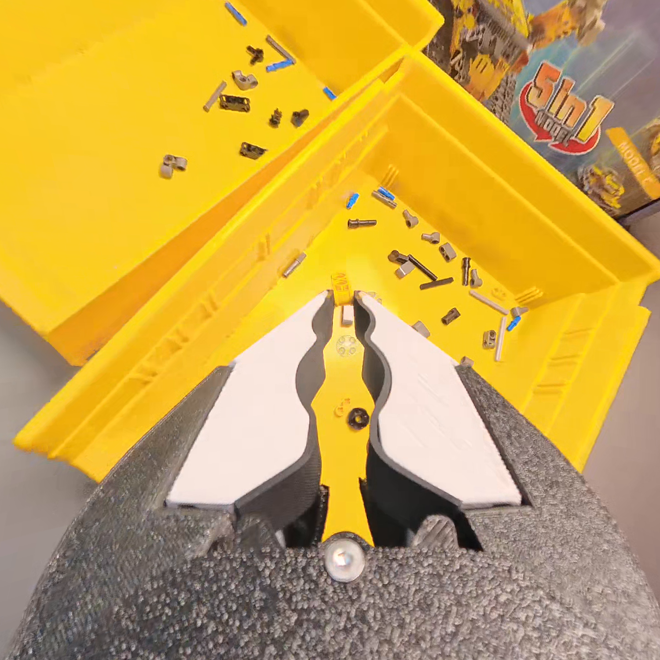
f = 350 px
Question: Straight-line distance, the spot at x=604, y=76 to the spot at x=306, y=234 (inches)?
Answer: 7.6 in.

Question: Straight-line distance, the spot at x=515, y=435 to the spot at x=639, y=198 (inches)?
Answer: 8.3 in.

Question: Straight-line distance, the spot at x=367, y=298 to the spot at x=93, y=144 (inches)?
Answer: 10.2 in.

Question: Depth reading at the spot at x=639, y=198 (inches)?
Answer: 7.7 in.

